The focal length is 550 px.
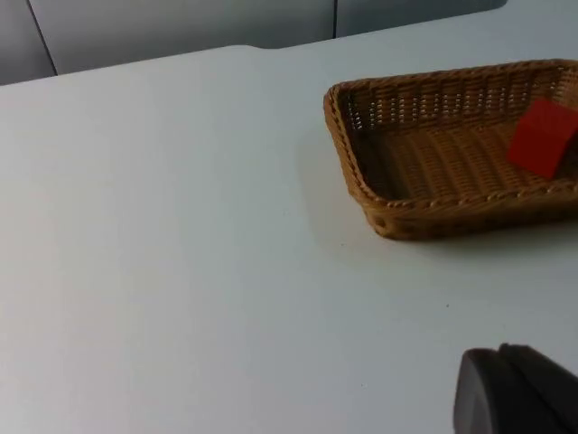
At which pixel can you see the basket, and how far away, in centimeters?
[433,154], 59.0 centimeters

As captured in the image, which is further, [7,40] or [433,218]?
[7,40]

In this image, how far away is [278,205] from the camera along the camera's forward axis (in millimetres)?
555

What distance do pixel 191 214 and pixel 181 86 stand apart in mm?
236

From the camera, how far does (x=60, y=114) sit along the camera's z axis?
682mm

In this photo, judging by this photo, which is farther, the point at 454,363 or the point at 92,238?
the point at 92,238

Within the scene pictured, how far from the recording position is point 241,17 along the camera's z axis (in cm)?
79.4

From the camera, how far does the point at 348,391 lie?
0.414 meters

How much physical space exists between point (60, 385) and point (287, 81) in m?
0.449

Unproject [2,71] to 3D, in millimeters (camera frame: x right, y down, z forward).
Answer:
(-406, -217, 782)

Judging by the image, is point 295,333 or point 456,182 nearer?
point 295,333

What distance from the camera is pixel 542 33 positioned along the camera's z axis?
75.0cm

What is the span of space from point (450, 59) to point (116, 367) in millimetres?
552

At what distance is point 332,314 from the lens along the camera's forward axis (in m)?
0.462

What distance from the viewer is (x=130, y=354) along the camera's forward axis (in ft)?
1.457

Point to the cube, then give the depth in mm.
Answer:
[542, 137], 540 mm

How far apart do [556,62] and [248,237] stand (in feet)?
1.249

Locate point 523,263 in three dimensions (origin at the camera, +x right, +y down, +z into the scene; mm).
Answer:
(202, 32, 489)

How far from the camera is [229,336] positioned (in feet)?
1.479
